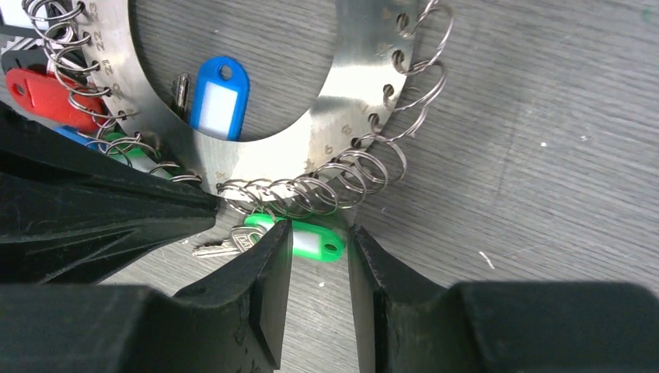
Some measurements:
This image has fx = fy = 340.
Which direction, left or right, aligns the end effector with the metal key located at 225,244?
[A] left [B] right
-> [A]
Which direction, left or right, aligns the end effector with the red tag located at 38,96?
[A] right [B] left
-> [B]
fingertips to the red tag located at 38,96, forward component along the gripper's pointing direction only?
[A] 17 centimetres [B] 9 centimetres [C] 31 centimetres [D] 5 centimetres
-> [D]
Find: distance between gripper tips and the green tag located at 315,242.
[A] 1 centimetre [B] 2 centimetres
-> [A]
Work out how far the metal key located at 225,244 is from the camera's viewpoint.
[A] 11 centimetres [B] 17 centimetres
-> [B]
